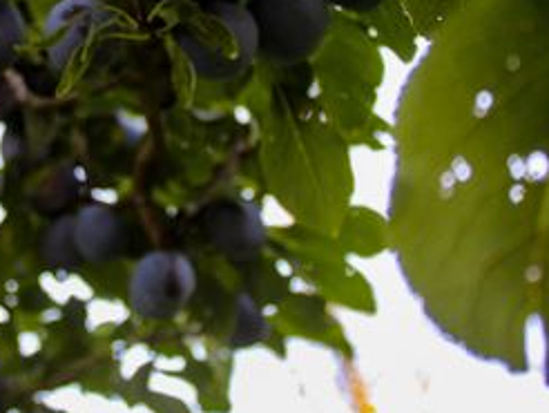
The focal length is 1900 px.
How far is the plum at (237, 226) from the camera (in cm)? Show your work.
Opposite edges: (200, 229), (266, 229)
Physical span ≈ 3.0 cm
Apparent span = 266 − 200 = 66 px
Distance = focal length × physical span ÷ apparent span = 1900 × 3.0 ÷ 66 = 86.4 cm
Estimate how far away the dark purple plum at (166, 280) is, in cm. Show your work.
Opposite edges: (161, 250), (161, 319)
Physical span ≈ 3.0 cm
Apparent span = 319 − 250 = 69 px
Distance = focal length × physical span ÷ apparent span = 1900 × 3.0 ÷ 69 = 82.6 cm
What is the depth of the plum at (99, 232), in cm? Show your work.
Opposite edges: (99, 202), (99, 262)
Physical span ≈ 2.7 cm
Apparent span = 262 − 202 = 60 px
Distance = focal length × physical span ÷ apparent span = 1900 × 2.7 ÷ 60 = 85.5 cm
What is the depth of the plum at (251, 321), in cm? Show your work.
Opposite edges: (246, 293), (239, 348)
Physical span ≈ 2.6 cm
Apparent span = √((246 − 239)² + (348 − 293)²) = 55 px
Distance = focal length × physical span ÷ apparent span = 1900 × 2.6 ÷ 55 = 89.8 cm
